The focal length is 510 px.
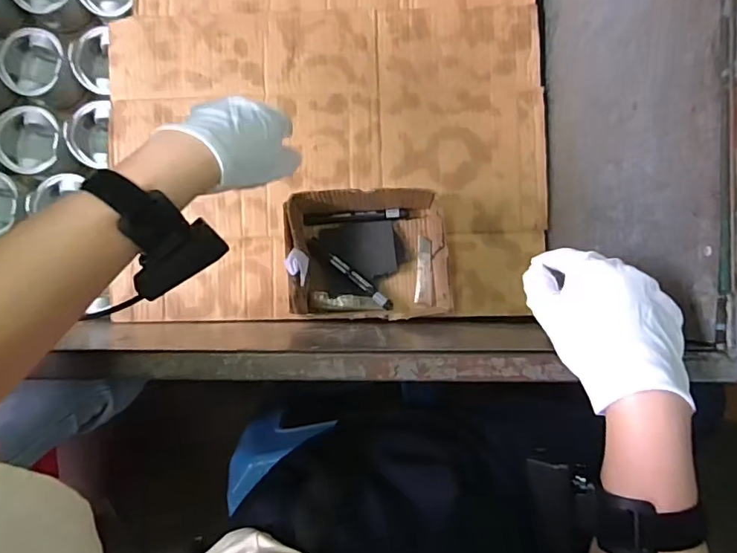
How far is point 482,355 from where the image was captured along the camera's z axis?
360 millimetres

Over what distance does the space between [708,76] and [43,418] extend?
0.709 m

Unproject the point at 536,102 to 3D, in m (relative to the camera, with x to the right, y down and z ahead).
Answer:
(0.241, -0.250, 0.735)

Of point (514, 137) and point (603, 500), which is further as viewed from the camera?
point (514, 137)

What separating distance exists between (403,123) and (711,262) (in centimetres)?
46.8

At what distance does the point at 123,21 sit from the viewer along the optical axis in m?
0.758

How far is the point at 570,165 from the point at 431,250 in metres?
0.212

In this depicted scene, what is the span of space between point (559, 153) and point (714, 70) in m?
0.330

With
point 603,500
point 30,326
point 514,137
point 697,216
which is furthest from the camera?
point 514,137

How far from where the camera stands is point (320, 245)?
71.3cm

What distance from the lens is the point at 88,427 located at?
607mm

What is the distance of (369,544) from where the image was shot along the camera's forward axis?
0.397 metres

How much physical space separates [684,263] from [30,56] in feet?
3.091

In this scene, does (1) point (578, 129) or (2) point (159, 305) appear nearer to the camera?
(1) point (578, 129)

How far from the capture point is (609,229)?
1.803 feet

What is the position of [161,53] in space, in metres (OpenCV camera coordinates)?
(-0.306, -0.328, 0.748)

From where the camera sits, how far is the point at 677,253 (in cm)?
41.8

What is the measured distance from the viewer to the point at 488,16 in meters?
0.746

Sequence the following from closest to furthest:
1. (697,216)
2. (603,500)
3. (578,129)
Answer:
(603,500) < (697,216) < (578,129)

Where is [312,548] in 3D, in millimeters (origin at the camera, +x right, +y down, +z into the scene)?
(-42, 207, 382)

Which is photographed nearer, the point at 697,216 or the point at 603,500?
the point at 603,500

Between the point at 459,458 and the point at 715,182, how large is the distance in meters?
0.302

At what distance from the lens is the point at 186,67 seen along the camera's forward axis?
745 millimetres
